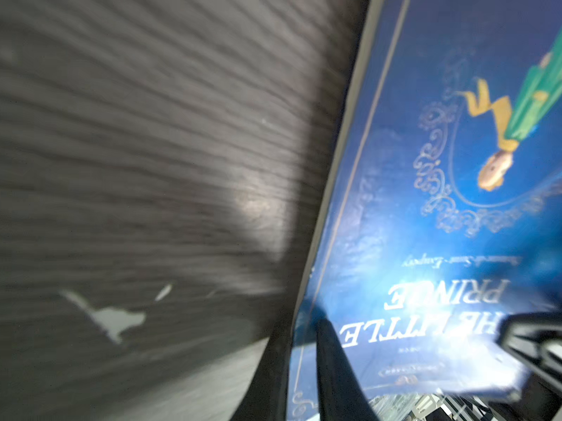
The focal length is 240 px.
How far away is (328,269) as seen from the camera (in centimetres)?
8.2

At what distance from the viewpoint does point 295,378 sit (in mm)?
98

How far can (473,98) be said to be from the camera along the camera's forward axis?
0.06m

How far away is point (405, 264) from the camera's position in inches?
3.53

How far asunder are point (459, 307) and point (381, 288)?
0.05 metres

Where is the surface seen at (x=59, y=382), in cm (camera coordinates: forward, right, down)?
(5.9, -5.0, 3.7)

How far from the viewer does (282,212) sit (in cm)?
6.5

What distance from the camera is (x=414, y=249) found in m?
0.09

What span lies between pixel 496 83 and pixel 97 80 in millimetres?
91

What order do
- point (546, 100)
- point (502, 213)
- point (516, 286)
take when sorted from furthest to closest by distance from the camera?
point (516, 286), point (502, 213), point (546, 100)

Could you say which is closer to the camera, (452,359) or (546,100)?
(546,100)

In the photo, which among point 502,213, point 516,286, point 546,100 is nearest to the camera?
point 546,100

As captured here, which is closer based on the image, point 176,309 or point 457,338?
point 176,309

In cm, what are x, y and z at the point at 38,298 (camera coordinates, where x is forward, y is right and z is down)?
(4.8, -4.5, 1.5)

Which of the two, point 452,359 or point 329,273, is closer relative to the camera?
point 329,273

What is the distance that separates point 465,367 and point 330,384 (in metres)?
0.12

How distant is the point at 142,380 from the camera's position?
72 mm

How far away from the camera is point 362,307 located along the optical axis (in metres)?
0.09

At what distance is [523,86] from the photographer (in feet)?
0.20

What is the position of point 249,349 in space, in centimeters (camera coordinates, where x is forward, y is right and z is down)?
(9.1, -1.1, 4.9)

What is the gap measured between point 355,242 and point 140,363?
0.233 feet

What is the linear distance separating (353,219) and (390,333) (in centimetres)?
6.6
